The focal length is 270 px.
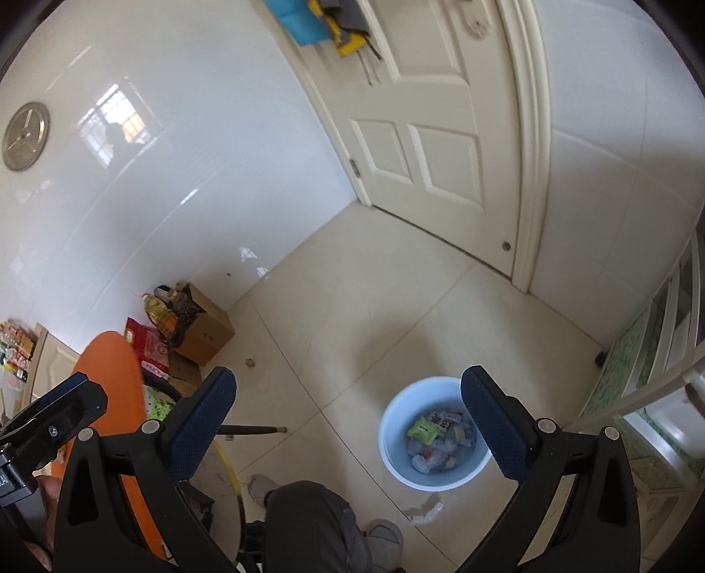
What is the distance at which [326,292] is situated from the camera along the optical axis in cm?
118.7

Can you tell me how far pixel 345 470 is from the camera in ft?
2.36

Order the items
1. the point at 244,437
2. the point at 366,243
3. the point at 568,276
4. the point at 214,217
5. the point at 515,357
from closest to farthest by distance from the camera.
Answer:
the point at 568,276, the point at 515,357, the point at 244,437, the point at 214,217, the point at 366,243

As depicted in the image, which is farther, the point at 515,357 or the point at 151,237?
the point at 151,237

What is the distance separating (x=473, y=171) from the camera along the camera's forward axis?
68.5 centimetres

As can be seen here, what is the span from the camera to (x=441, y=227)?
1051 millimetres

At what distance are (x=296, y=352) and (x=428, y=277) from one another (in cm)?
60.0

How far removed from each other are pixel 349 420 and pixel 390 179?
96.1 centimetres

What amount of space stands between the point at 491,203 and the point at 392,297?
511 millimetres

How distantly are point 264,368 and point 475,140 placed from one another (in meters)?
1.10

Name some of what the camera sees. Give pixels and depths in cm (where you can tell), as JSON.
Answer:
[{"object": "cabinet", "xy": [652, 362]}, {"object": "white scrap", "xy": [425, 511], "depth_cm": 56.0}, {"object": "cardboard box", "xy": [205, 331], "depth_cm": 111.5}]

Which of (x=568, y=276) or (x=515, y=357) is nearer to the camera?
(x=568, y=276)

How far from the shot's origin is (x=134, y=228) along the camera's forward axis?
887mm

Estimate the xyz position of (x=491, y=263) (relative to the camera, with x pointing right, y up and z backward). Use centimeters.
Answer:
(55.4, 10.3, -93.0)

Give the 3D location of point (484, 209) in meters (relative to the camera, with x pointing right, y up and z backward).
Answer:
(0.444, 0.259, -0.765)

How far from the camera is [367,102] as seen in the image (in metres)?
0.79

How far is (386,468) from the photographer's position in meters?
0.69

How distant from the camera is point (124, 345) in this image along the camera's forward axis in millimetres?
299
